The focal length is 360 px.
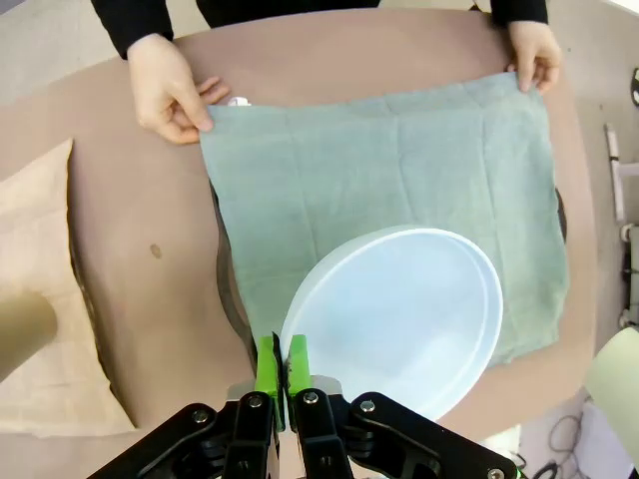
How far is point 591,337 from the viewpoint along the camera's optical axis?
442 mm

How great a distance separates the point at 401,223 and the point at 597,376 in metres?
0.253

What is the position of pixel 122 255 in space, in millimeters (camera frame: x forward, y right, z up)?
(372, -214, -10)

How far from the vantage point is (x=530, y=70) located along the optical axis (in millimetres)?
357

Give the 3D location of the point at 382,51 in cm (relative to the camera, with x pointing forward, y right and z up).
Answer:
(37.4, 8.3, 22.7)

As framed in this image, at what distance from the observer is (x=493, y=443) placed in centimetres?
58.5

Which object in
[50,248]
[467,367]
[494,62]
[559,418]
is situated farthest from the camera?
[559,418]

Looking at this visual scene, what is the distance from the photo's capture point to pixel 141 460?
0.077m

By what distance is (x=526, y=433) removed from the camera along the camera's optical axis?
1430 millimetres

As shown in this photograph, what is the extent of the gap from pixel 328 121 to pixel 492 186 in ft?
0.686

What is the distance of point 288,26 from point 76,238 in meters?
0.348

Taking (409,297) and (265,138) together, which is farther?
(265,138)

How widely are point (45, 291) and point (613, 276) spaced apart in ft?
7.340

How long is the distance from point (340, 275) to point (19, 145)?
18.02 inches

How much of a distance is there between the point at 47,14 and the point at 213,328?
1.709 m

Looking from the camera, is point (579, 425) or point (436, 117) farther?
point (579, 425)

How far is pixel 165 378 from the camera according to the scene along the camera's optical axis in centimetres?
38.9

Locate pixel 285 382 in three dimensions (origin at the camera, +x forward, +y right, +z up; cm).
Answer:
(12.9, -1.0, -5.1)

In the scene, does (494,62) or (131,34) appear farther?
(494,62)

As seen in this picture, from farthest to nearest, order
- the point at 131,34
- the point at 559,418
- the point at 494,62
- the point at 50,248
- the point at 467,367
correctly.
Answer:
the point at 559,418 → the point at 494,62 → the point at 50,248 → the point at 131,34 → the point at 467,367

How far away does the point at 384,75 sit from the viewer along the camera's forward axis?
0.377 m

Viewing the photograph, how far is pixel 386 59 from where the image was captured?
0.376 metres

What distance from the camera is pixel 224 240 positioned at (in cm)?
35.5
